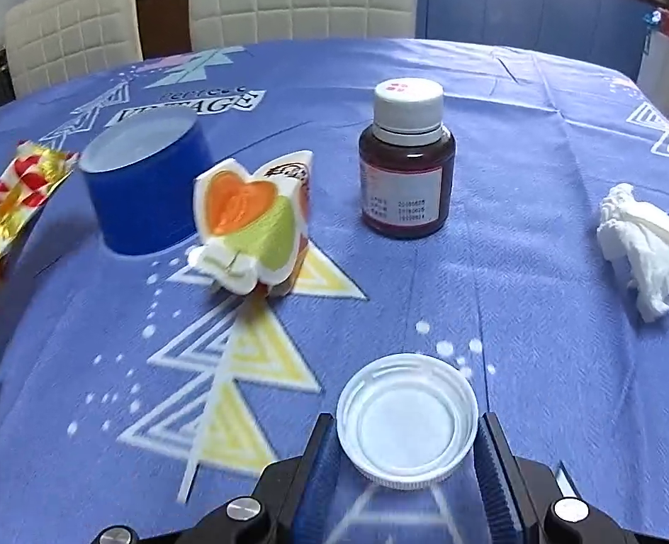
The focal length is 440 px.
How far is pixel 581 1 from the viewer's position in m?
2.144

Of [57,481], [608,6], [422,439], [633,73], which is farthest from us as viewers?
[633,73]

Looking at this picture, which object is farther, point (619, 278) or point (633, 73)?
point (633, 73)

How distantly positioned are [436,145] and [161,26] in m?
1.560

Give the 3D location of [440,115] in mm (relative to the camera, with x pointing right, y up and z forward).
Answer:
(43, 68, 178)

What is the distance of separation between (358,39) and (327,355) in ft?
1.470

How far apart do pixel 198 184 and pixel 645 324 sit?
0.201 metres

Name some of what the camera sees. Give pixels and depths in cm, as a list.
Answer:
- brown bottle [406,164]: 18.1 cm
- crumpled tissue [649,253]: 14.5 cm
- crushed carton [252,225]: 17.3 cm
- blue cup [146,189]: 20.5 cm

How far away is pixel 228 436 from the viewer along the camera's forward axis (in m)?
0.145

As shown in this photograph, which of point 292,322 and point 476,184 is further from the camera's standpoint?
point 476,184

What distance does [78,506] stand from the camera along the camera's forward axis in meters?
0.127

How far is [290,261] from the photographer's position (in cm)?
18.4

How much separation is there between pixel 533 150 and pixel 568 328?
153 mm

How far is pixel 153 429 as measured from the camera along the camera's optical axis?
149mm

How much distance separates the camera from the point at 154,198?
0.210m

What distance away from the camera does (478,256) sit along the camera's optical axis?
196 mm

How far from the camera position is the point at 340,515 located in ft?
0.397

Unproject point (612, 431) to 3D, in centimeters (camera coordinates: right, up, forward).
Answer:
(9.9, -5.6, 12.6)
